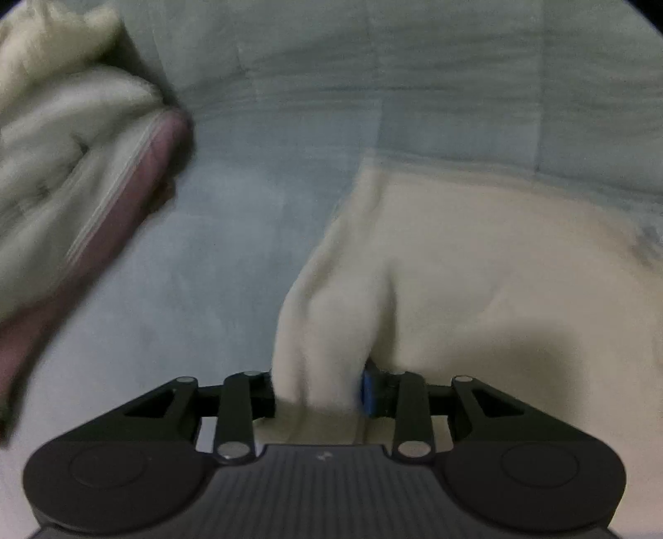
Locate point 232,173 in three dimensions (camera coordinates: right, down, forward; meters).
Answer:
(-0.092, -0.112, 0.280)

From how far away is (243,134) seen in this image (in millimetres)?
287

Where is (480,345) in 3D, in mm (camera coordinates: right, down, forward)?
(80, 30, 144)

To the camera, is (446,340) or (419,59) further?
(419,59)

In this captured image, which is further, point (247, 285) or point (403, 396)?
point (247, 285)

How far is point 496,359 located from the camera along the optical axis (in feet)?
0.453

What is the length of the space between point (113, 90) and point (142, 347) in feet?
0.940

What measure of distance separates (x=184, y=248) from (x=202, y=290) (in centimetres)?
5.5

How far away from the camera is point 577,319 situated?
0.443 feet

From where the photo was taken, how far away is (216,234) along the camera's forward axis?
0.792ft

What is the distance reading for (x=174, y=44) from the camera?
237 mm

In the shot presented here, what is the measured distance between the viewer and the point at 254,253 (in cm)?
22.1

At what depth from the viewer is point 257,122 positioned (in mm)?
277

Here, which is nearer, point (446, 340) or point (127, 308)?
point (446, 340)

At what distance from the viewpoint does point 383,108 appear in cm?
22.3

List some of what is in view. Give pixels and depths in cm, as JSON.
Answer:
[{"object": "cream fleece garment", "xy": [455, 265], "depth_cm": 17.2}, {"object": "grey bed", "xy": [215, 257], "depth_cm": 22.8}, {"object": "padded headboard", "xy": [414, 75], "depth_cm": 19.1}]

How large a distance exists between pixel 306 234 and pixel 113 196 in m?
0.209

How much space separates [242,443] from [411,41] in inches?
10.12
